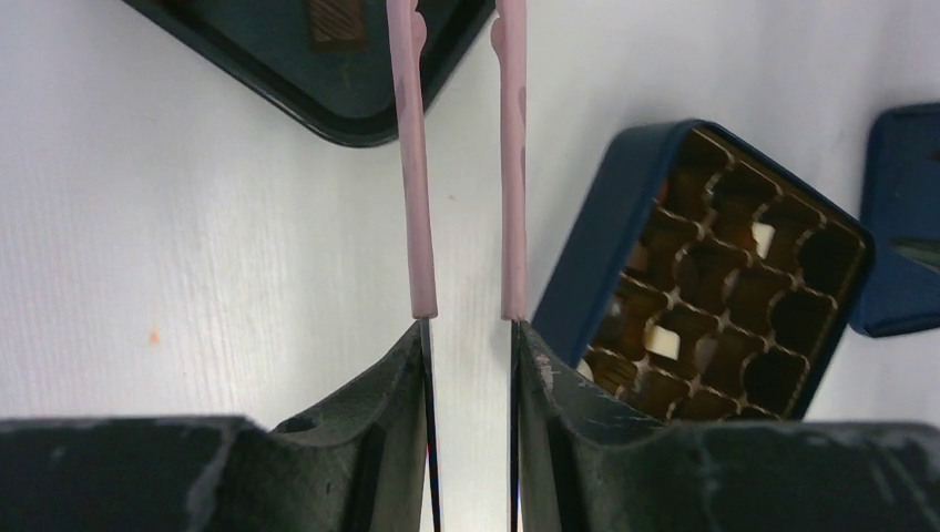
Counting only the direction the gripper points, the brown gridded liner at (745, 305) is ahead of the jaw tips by 10.0 cm.
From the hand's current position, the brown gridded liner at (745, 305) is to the right.
